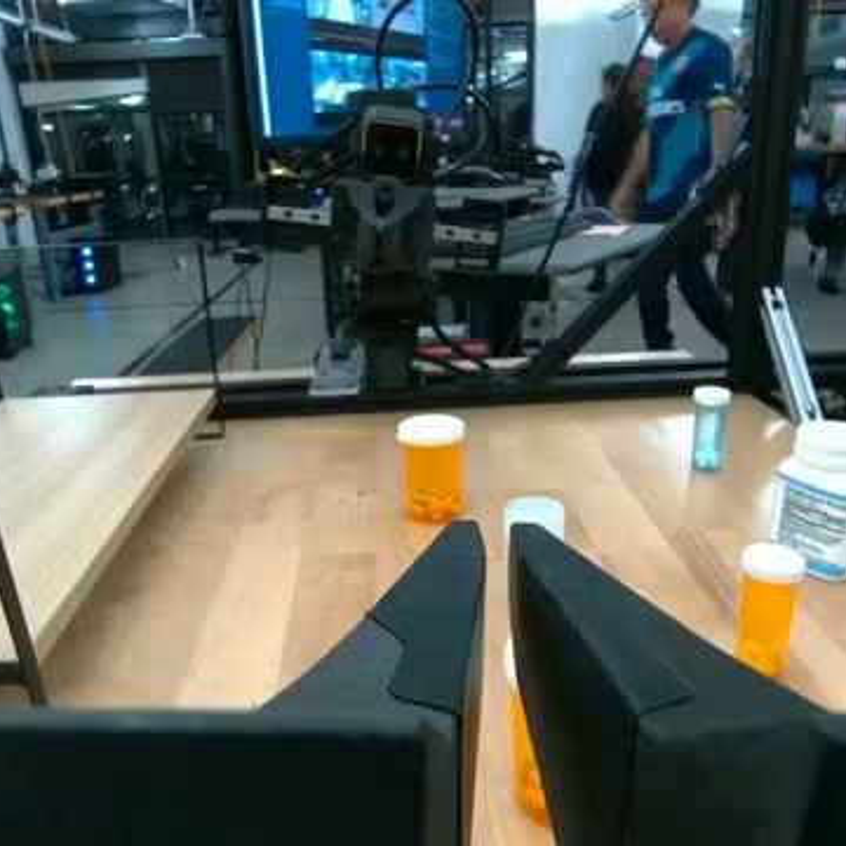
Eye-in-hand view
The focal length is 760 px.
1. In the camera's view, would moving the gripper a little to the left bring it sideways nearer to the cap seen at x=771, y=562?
no
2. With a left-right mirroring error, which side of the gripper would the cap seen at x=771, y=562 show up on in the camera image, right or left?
left
